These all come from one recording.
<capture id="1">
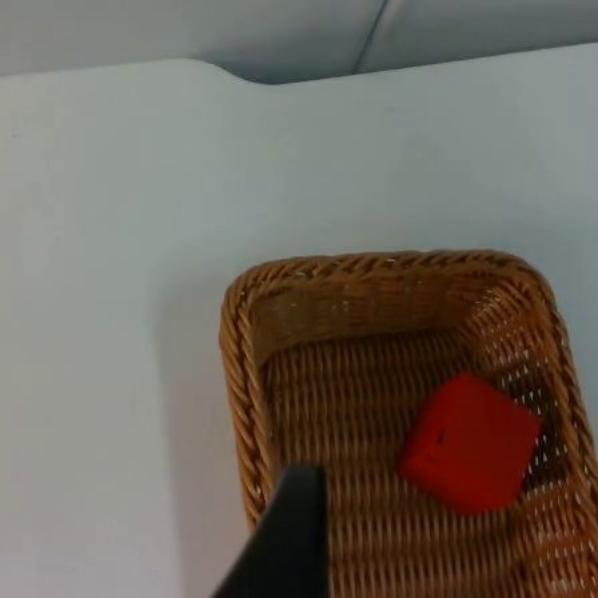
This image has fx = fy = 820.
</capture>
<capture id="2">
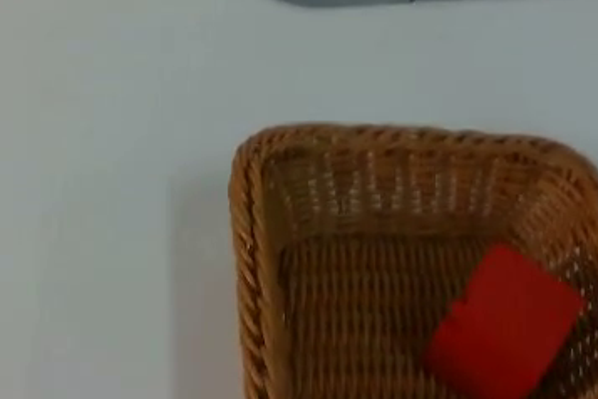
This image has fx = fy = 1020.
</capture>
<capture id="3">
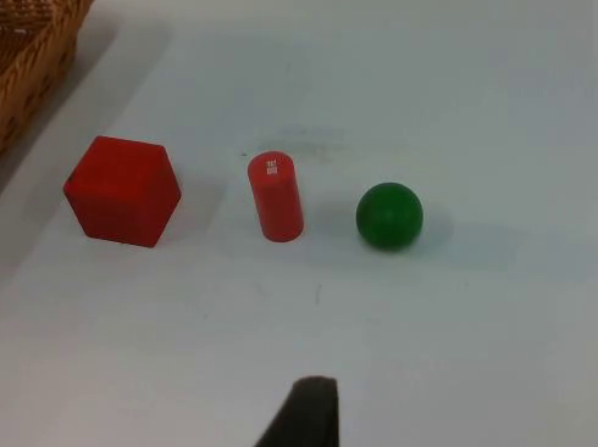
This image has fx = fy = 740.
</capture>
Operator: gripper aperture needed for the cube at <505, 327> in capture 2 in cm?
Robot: 4.8
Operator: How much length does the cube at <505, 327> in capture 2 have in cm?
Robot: 7.0
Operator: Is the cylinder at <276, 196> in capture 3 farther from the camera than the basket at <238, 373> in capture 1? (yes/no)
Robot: Yes
